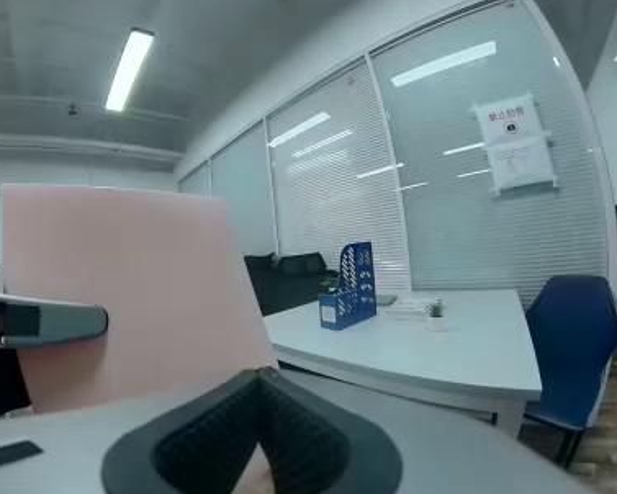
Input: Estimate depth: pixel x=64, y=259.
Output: 0.13 metres.
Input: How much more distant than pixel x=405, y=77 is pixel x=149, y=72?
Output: 1.06 metres.
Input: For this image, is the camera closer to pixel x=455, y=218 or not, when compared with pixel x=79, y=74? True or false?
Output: True.
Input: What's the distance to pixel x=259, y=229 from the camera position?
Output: 2.33 metres.
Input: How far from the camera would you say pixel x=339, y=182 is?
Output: 1.77 metres.
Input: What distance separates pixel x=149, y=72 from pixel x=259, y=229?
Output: 2.72 metres.
